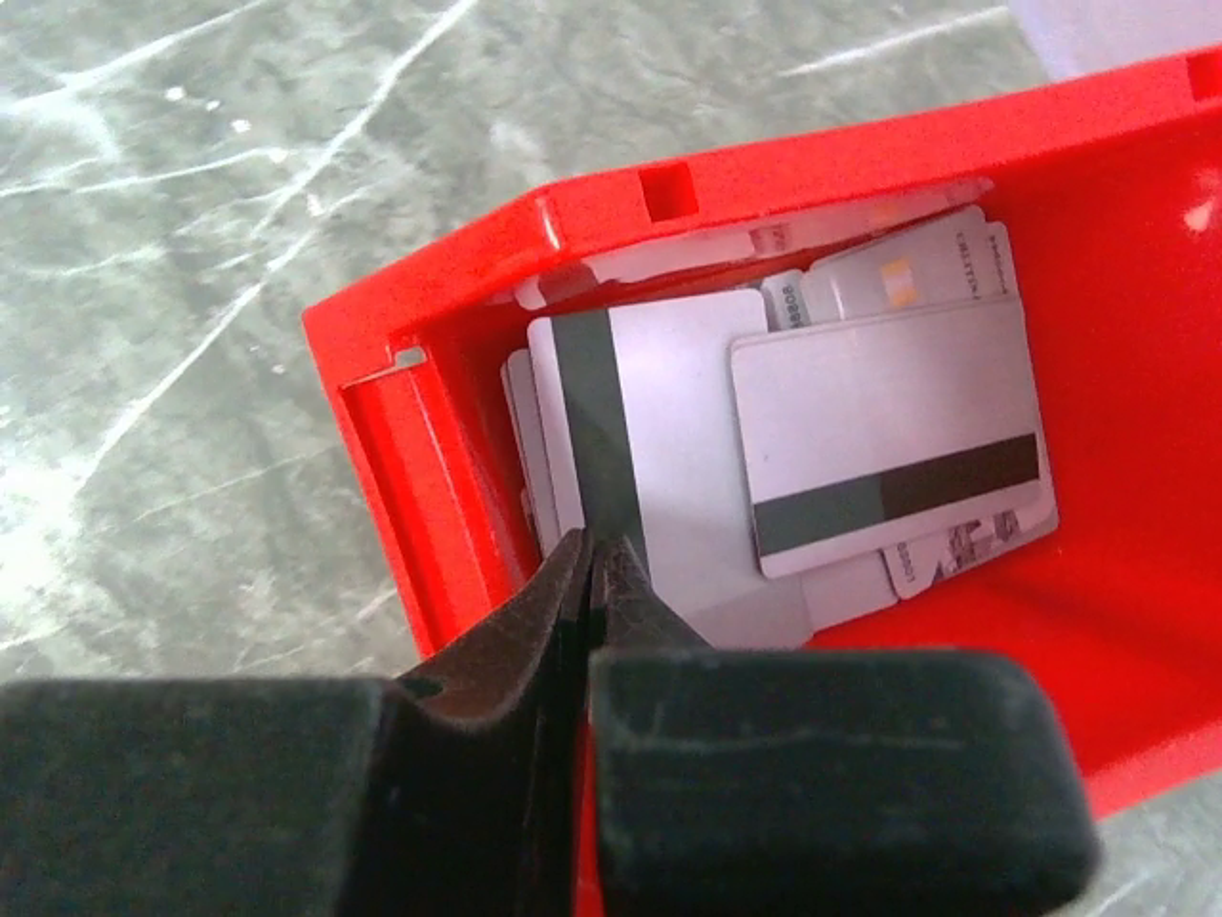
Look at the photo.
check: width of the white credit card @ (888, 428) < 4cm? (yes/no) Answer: no
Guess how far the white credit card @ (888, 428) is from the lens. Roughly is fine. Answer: The distance from the camera to the white credit card @ (888, 428) is 0.17m.
